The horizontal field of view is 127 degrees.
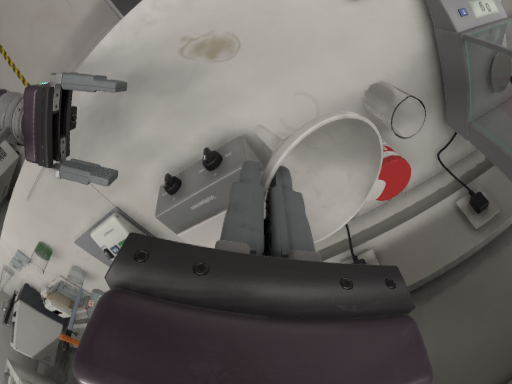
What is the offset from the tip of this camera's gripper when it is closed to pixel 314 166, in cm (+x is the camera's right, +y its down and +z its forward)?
(5.0, -1.7, 5.6)

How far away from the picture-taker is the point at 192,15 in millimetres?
255

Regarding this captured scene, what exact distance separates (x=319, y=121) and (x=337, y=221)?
11.1cm

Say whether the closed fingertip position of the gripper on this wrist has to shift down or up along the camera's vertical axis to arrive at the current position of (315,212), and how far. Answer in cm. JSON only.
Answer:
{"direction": "down", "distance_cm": 2.6}

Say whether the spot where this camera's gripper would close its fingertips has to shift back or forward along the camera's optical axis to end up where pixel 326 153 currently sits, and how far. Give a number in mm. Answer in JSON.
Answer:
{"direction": "forward", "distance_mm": 44}

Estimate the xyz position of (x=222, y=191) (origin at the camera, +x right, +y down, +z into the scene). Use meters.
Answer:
(-0.053, -0.001, 0.359)

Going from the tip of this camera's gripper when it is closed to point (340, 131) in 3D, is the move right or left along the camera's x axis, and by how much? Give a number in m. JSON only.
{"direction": "right", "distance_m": 0.061}

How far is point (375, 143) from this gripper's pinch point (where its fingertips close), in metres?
0.095

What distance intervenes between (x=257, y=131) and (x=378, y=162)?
12.9 cm

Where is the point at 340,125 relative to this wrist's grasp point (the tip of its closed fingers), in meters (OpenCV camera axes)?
(0.057, -0.042, 0.003)

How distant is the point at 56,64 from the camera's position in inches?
34.46

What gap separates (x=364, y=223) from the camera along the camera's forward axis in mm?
538

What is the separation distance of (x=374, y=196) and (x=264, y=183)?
0.407 ft

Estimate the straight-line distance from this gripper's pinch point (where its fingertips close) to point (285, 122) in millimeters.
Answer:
261

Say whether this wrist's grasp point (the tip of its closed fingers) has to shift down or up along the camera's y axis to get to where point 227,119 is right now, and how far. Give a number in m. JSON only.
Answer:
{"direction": "up", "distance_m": 0.115}

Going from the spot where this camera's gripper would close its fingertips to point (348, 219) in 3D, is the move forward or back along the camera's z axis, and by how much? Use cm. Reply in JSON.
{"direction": "forward", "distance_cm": 4.4}

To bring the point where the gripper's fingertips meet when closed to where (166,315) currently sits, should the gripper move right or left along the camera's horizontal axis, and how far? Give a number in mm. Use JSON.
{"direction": "left", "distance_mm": 25}

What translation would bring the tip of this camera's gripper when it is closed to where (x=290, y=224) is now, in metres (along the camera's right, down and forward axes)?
(0.010, 0.021, -0.056)

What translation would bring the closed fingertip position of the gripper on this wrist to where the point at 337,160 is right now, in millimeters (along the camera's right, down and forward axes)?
(68, -21, 42)

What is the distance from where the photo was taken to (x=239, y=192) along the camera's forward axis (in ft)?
0.364
